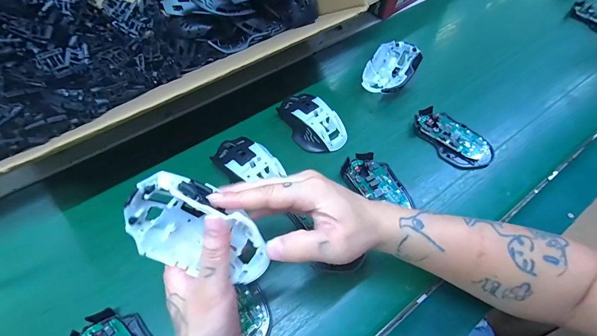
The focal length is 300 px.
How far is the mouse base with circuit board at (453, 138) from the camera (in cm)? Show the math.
Endpoints: (414, 115), (488, 164)
Physical size ≈ 13.0 cm
Apparent size = √((488 - 414)² + (164 - 115)²) = 89 px
Depth = focal length · physical size / apparent size = 300 · 13.0 / 89 = 43.8 cm
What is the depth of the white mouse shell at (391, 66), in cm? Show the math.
Endpoints: (410, 43), (372, 92)
Physical size ≈ 10.2 cm
Apparent size = √((410 - 372)² + (92 - 43)²) = 62 px
Depth = focal length · physical size / apparent size = 300 · 10.2 / 62 = 49.4 cm
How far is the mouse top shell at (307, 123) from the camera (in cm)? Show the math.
Endpoints: (296, 95), (329, 152)
Physical size ≈ 9.6 cm
Apparent size = √((329 - 296)² + (152 - 95)²) = 66 px
Depth = focal length · physical size / apparent size = 300 · 9.6 / 66 = 43.6 cm
